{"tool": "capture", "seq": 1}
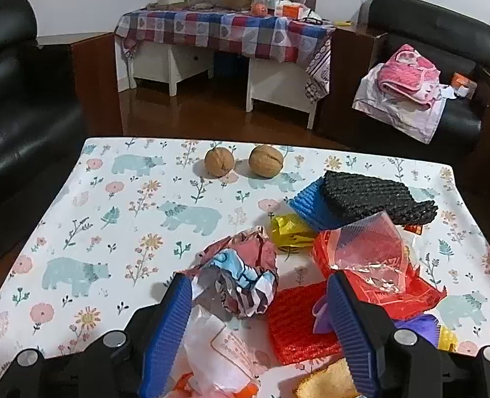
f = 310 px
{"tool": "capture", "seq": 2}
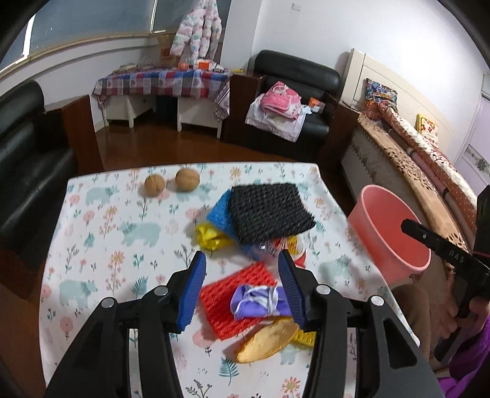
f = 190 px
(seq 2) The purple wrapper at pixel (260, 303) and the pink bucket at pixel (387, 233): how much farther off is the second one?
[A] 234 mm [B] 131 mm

A

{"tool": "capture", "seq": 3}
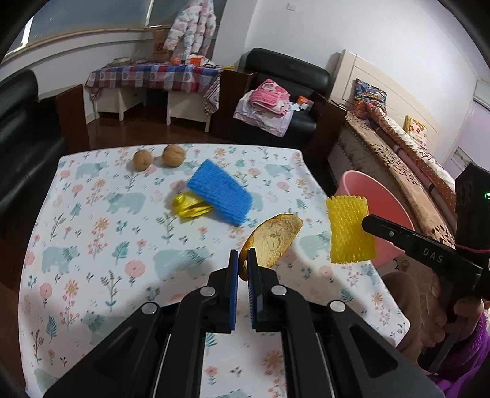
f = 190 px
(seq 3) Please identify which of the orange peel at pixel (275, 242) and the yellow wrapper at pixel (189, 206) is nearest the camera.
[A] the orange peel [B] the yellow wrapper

A

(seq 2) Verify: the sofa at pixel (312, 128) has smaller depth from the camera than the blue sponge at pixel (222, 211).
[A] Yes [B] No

B

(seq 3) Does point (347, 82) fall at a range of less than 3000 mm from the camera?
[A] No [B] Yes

B

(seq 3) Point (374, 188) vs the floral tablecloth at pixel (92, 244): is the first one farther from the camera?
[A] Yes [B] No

A

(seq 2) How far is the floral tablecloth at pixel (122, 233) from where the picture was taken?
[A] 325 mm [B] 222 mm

B

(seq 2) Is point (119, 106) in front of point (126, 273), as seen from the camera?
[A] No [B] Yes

A

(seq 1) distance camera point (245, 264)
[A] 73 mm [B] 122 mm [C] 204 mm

C

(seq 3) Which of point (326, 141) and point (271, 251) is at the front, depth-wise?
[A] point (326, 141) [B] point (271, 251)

B

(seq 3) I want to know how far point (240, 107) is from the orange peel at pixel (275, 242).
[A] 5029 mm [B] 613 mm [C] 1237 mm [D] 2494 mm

C

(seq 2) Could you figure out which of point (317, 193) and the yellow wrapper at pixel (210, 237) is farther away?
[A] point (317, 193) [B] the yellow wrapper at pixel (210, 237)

A

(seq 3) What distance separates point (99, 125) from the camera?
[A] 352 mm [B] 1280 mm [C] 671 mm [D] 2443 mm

B

